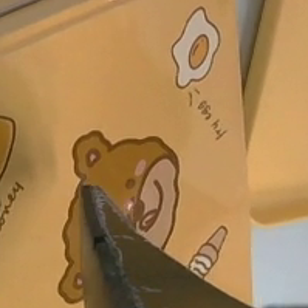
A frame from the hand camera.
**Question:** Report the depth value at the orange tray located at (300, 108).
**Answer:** 33.0 centimeters

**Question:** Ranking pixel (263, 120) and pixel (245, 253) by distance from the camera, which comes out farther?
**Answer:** pixel (263, 120)

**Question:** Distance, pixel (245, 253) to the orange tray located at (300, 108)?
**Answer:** 11.7 centimeters

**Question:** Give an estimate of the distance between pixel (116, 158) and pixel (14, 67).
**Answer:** 4.5 centimeters

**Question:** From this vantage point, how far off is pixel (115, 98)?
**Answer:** 16.5 centimeters

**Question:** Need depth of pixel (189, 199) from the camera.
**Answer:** 20.2 centimeters

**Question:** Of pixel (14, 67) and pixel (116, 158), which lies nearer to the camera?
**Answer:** pixel (14, 67)

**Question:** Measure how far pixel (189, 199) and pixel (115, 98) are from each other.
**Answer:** 5.2 centimeters

